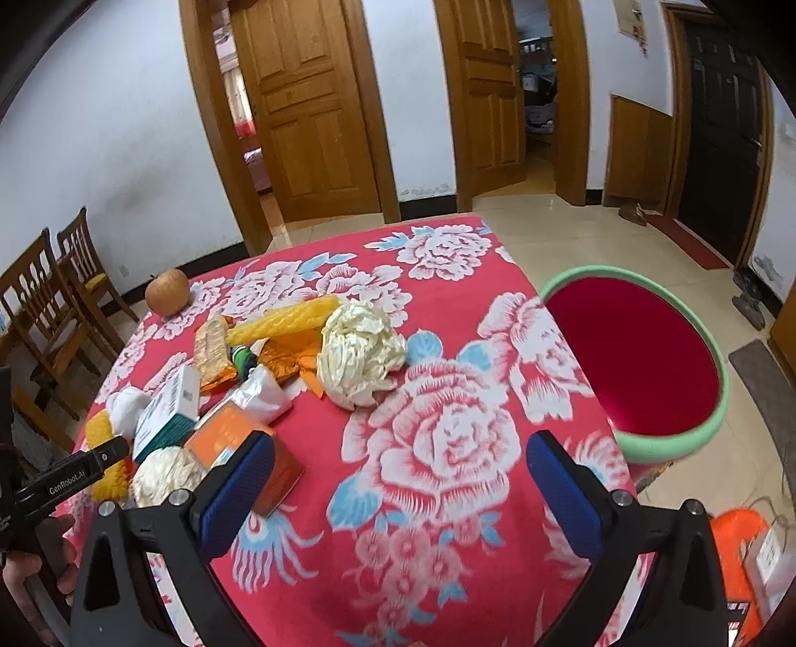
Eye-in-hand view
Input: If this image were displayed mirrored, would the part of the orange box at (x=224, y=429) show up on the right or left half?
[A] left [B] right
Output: B
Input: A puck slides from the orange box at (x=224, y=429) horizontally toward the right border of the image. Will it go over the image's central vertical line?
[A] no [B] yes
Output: B
